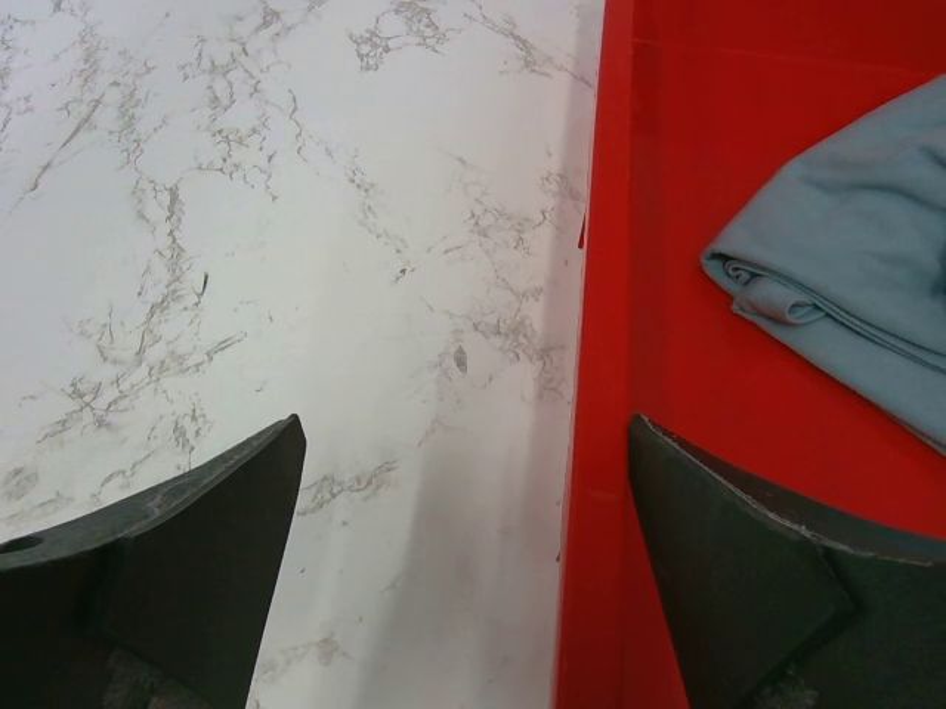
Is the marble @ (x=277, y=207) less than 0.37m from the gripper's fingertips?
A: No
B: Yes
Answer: B
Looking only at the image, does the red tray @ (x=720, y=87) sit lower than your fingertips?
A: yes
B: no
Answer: B
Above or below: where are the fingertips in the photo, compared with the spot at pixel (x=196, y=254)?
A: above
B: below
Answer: B
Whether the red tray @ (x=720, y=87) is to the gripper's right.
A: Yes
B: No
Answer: A
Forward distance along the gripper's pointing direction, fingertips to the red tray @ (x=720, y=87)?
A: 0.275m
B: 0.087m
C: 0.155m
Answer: A
